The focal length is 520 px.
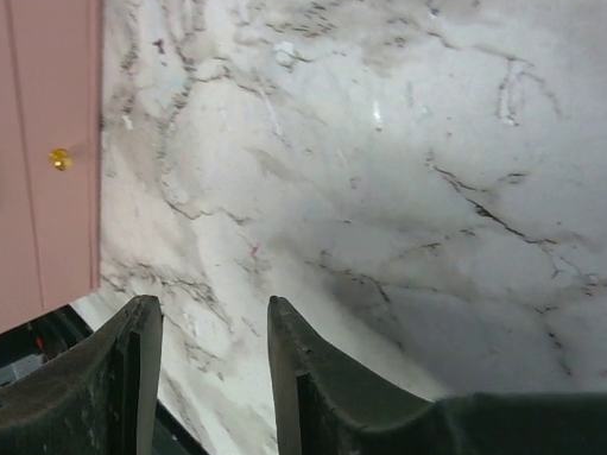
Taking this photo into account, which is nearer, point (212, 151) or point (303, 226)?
point (303, 226)

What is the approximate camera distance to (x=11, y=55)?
0.581 feet

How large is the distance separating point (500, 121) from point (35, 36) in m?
0.163

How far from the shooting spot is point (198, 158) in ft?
0.598

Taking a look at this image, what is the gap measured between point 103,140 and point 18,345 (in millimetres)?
313

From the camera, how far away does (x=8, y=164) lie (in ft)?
0.672

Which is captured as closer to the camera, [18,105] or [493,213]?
[493,213]

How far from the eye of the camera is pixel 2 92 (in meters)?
0.183

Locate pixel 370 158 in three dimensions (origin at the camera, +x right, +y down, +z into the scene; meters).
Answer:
(0.016, -0.017, 0.129)

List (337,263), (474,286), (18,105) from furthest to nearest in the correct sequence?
(18,105), (337,263), (474,286)

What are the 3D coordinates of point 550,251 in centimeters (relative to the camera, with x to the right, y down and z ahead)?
(4.7, 0.5, 10.6)

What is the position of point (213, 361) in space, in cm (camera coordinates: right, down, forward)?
(-4.1, 6.1, 23.0)

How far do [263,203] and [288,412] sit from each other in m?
0.084

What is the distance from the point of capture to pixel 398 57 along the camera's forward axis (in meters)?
0.115

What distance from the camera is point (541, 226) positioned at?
0.106 m

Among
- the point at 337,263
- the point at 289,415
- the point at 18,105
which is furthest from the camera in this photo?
the point at 18,105

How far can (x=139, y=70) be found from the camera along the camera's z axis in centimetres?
19.1

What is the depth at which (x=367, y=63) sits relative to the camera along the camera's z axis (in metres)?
0.121

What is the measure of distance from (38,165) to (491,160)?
0.190 m

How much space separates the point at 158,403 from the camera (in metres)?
0.310

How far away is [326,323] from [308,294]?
0.011 m

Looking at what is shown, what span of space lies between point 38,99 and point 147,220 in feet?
0.226
